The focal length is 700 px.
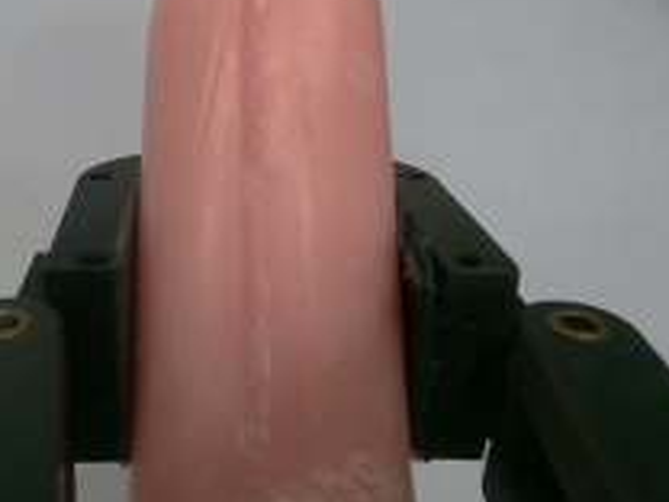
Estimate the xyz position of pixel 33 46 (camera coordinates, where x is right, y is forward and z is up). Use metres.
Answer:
(-0.081, 0.177, 0.056)

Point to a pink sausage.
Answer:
(271, 246)

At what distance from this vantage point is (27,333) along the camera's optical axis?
2.77 inches

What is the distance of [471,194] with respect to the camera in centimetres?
20.6

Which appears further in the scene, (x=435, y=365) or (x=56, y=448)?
(x=435, y=365)

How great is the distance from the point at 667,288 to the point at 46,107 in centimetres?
18.0

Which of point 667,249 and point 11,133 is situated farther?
point 667,249

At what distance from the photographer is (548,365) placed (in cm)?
7.4

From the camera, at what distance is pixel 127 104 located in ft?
0.59

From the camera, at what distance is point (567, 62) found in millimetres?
235

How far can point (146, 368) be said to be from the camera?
8.0 cm

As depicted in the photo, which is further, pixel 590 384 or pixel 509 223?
pixel 509 223

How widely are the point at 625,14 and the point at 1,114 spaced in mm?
204

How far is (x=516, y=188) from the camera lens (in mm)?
212

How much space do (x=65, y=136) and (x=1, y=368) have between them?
12.1 centimetres

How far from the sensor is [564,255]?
0.689 feet

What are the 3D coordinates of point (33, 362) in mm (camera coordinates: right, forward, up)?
(-30, 67, -11)

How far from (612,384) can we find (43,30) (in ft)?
0.55
